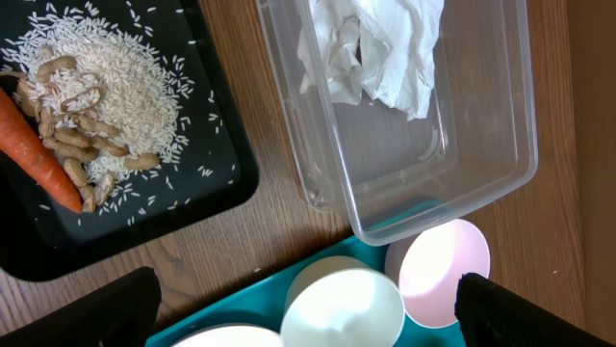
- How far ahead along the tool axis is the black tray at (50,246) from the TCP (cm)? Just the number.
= 12.6
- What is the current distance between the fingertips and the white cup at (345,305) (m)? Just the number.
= 0.263
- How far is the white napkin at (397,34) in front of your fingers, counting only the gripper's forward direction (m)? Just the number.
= 0.203
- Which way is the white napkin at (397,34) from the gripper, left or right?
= right
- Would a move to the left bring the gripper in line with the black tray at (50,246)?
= yes
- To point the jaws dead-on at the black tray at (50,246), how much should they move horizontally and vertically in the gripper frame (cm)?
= left 20.7, then down 8.9
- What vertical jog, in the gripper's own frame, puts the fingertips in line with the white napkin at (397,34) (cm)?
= up 6.3
